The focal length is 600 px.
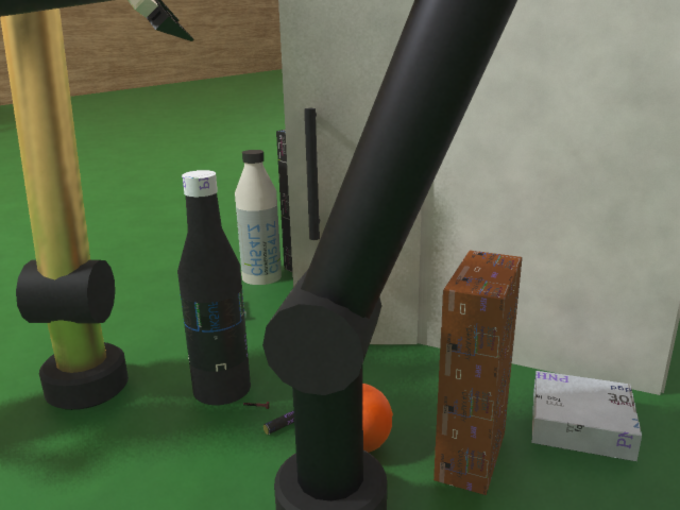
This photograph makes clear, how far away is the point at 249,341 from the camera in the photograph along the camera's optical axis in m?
0.728

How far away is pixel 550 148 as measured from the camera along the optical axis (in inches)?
22.66

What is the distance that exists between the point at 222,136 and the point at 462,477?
5.461ft

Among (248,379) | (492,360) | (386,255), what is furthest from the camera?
(248,379)

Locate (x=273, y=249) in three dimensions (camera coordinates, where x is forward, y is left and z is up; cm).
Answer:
(87.1, 9.6, 0.8)

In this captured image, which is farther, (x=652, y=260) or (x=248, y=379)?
(x=248, y=379)

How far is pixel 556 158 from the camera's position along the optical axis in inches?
22.71

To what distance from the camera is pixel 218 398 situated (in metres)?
0.607

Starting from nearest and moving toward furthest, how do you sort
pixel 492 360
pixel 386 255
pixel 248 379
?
pixel 386 255 → pixel 492 360 → pixel 248 379

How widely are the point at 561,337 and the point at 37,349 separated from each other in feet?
1.973

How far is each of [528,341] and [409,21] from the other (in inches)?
16.98

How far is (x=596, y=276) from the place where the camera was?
0.598 meters

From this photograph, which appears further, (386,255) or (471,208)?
(471,208)

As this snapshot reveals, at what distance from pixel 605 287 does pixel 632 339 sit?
0.199 ft

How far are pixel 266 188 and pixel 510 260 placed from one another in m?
0.437

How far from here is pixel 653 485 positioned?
0.497 metres

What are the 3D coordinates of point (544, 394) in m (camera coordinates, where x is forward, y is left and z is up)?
(0.568, -0.193, -0.132)

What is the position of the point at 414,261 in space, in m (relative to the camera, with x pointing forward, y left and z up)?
(0.670, -0.083, -0.008)

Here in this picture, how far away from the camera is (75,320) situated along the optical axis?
0.584 m

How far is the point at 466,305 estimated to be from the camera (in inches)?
17.19

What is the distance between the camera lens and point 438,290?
0.680 m

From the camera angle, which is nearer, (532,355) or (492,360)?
(492,360)

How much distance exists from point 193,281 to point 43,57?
23.4cm
